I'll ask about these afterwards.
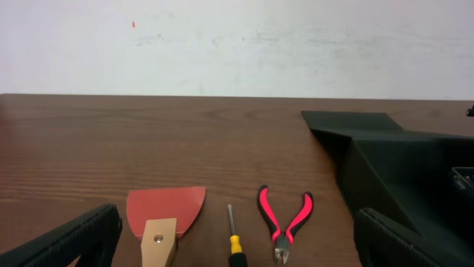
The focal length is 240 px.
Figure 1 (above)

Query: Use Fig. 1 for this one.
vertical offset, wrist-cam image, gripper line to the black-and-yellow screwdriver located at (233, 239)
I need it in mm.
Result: down: 148 mm
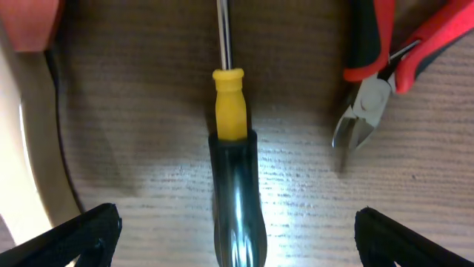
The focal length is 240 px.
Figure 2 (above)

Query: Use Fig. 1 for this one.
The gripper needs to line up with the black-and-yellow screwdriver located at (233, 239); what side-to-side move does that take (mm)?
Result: left: 6 mm
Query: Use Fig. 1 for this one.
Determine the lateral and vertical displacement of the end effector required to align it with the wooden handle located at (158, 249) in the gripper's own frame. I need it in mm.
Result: left: 82 mm, then down: 140 mm
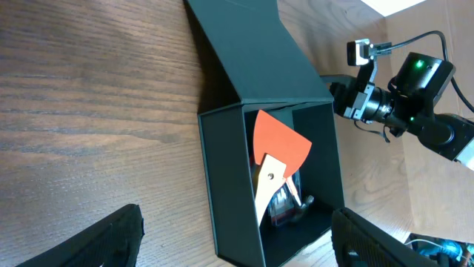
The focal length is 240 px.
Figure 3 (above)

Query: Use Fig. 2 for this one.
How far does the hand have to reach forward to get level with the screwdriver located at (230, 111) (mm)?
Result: 9 mm
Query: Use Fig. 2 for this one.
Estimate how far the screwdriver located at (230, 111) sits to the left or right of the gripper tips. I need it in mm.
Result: left: 2 mm
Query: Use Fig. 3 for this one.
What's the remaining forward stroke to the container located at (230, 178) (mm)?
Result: 148 mm
